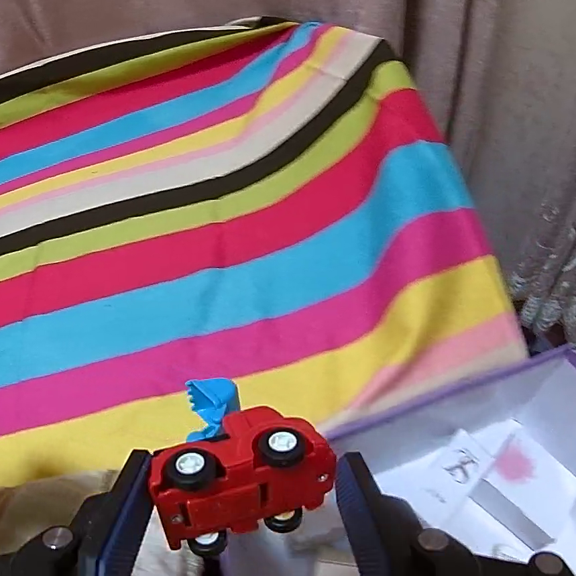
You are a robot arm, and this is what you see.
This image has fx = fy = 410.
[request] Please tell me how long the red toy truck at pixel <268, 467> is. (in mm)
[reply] ~50 millimetres.
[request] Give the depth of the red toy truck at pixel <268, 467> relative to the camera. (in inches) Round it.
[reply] ~4 inches.
